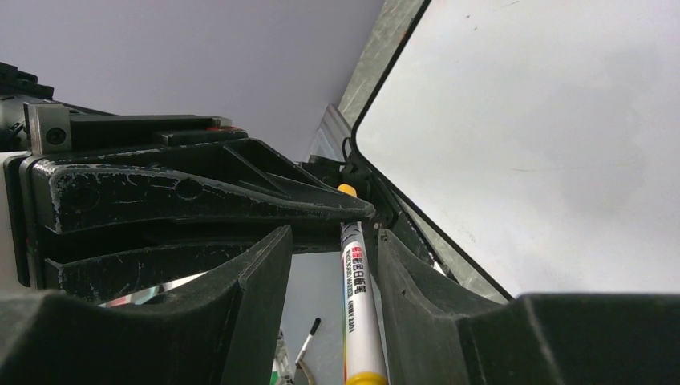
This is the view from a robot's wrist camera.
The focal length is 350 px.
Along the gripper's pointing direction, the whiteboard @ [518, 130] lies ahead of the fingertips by 113 millimeters.
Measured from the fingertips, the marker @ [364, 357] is 67 millimeters away.
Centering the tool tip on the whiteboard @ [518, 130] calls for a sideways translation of 129 millimeters to the right.
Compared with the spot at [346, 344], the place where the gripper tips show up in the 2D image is higher.
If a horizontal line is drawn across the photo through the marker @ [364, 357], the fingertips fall above it.
